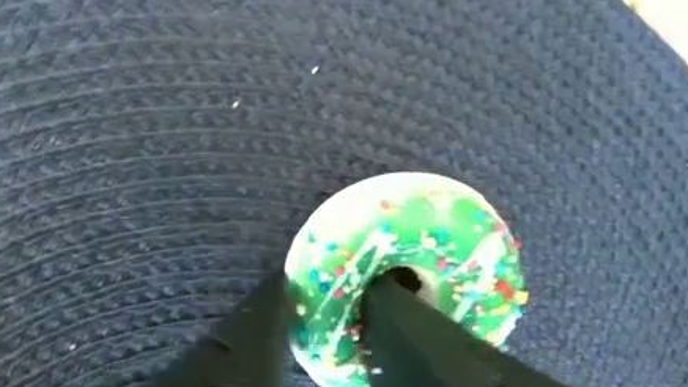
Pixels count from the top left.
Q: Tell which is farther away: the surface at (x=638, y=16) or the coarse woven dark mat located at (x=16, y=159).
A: The surface at (x=638, y=16)
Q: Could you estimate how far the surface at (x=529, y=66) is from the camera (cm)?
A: Approximately 13.5 centimeters
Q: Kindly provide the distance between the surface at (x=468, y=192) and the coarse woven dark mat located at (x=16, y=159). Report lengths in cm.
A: Approximately 8.8 centimeters
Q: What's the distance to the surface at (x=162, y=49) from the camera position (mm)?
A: Approximately 104 millimeters
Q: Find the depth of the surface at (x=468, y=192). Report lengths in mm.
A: Approximately 102 millimeters
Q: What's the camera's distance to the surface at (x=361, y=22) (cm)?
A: Approximately 12.0 centimeters
